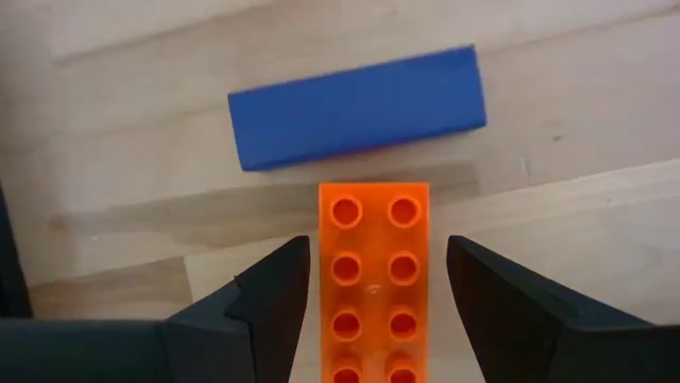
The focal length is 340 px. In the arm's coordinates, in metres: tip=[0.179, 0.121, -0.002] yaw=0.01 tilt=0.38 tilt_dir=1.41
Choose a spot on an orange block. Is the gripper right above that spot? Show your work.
Orange block: pixel (374, 214)
Going straight down, the gripper lands at: (374, 254)
Gap right in the image ≈ -0.001 m
Gap up in the image ≈ 0.013 m
Image right, in the arm's axes = (cos(yaw), sin(yaw)) = (cos(0.01), sin(0.01)) = (1.000, 0.010)
Image up, in the arm's axes = (-sin(yaw), cos(yaw)) = (-0.010, 1.000)
Move = gap right × image right + gap up × image up = -0.001 × (1.000, 0.010) + 0.013 × (-0.010, 1.000) = (-0.001, 0.013) m
New position = tip + move = (0.179, 0.121) + (-0.001, 0.013) = (0.178, 0.134) m
Length of the move = √((-0.001)² + 0.013²) = 0.013 m
Lined up (within 0.02 m)? 0.013 < 0.02, so yes
